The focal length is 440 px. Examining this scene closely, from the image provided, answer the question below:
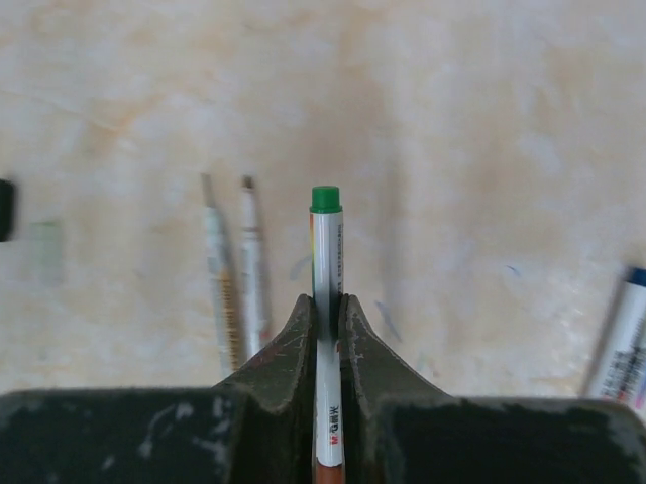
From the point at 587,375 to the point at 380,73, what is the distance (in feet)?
0.585

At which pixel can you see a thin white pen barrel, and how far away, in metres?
[326,252], 0.139 metres

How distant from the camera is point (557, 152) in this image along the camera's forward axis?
19.9 centimetres

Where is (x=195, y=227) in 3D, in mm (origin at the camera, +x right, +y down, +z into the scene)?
(-73, -8, 255)

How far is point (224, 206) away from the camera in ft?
0.819

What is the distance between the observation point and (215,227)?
0.248m

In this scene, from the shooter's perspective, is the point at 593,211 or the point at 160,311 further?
the point at 160,311

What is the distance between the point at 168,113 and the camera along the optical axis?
0.260 m

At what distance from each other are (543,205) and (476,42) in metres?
0.085

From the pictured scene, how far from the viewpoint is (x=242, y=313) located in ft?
0.808

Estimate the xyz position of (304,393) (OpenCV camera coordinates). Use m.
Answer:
(-0.003, 0.025, 0.071)

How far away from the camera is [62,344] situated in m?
0.284

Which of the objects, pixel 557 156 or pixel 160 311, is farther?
pixel 160 311

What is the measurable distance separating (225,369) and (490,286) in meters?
0.152

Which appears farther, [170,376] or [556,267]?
[170,376]

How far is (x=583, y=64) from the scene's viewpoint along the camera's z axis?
19.5 cm

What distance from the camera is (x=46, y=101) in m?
0.286

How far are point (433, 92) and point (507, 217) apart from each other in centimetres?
7.2
